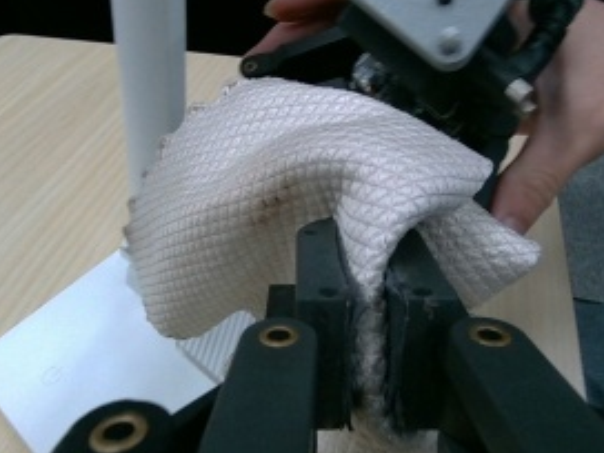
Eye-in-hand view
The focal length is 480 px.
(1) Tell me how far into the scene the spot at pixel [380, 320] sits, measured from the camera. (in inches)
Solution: about 3.4 in
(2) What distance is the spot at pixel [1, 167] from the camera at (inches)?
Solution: about 15.4 in
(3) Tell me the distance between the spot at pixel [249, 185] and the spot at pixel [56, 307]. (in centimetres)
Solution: about 21.3 cm
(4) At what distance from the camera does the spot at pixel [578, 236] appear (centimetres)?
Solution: about 119.0 cm
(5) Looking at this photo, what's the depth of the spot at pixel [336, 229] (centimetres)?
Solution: about 10.3 cm
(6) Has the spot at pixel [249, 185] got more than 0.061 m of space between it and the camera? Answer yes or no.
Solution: yes
